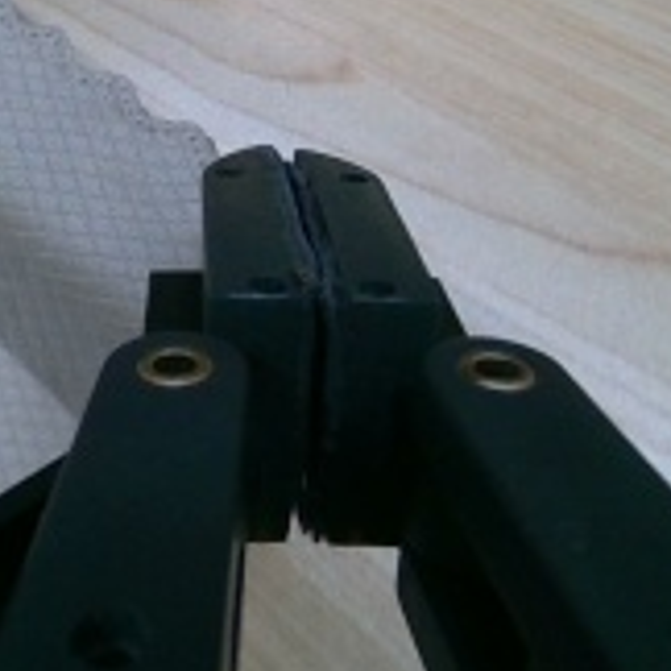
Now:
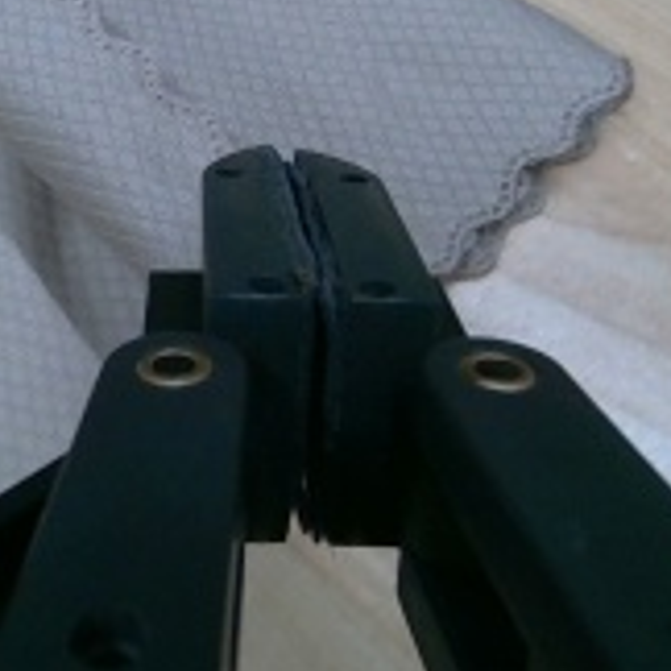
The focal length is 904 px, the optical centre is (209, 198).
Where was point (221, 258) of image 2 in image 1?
on the gripper
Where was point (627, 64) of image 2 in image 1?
hidden
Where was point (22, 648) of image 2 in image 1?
on the gripper
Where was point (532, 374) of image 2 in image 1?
on the gripper
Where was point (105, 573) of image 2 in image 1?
on the gripper
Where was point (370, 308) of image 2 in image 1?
on the gripper
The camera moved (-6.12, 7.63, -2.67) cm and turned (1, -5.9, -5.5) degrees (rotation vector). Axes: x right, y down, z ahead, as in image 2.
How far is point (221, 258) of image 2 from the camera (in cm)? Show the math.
Match in image 1: it moves with the camera, so can't triangulate
Estimated depth ~ 8.0 cm
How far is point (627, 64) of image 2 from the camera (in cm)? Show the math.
Match in image 1: hidden, so can't triangulate
Estimated depth ~ 15.7 cm
